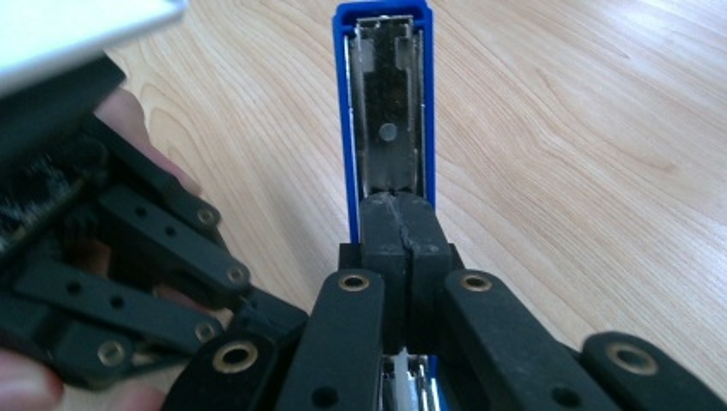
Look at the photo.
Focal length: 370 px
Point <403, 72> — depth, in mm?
approx. 94 mm

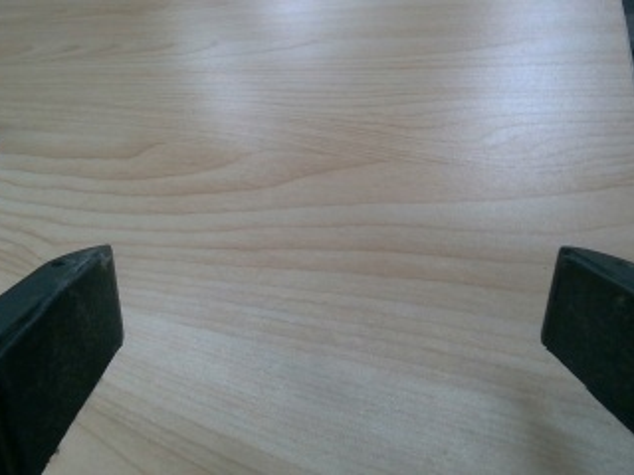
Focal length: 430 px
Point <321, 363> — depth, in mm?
approx. 123 mm

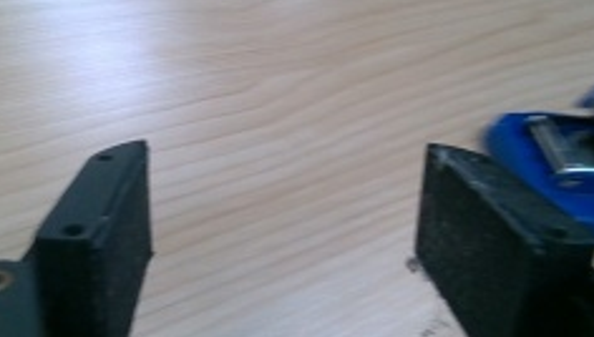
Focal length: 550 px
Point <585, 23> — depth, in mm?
approx. 283 mm

